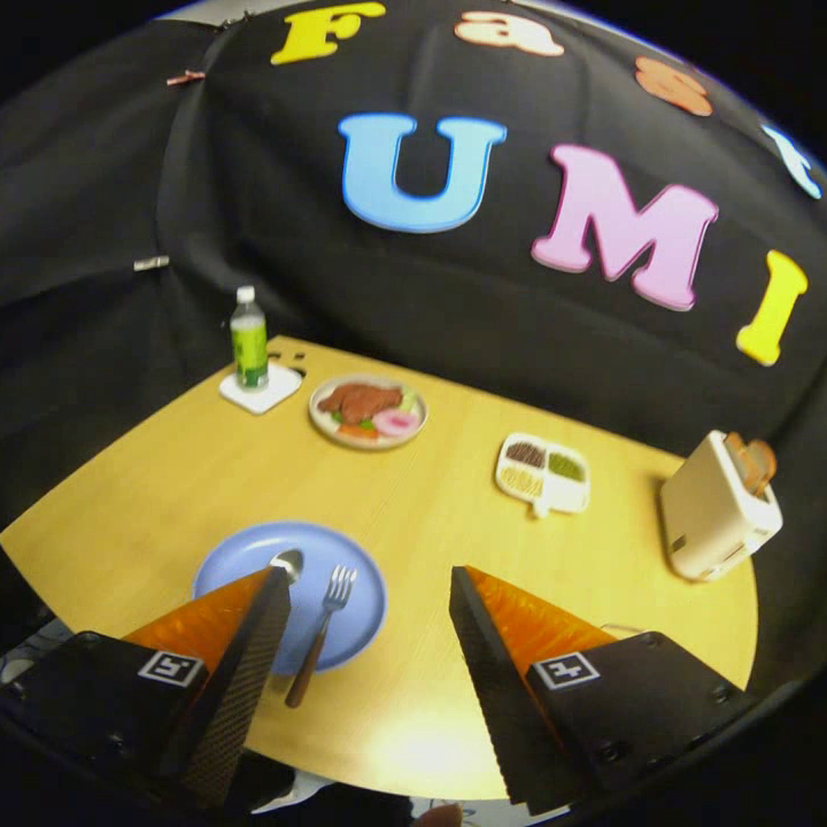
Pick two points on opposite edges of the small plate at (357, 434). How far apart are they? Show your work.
Real size ~ 21.0 cm
Edge pixels: (309, 411), (427, 411)
Size in pixels = 427 - 309 = 118 px
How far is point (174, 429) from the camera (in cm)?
57.6
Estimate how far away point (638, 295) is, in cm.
56.7
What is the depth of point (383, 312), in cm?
80.6
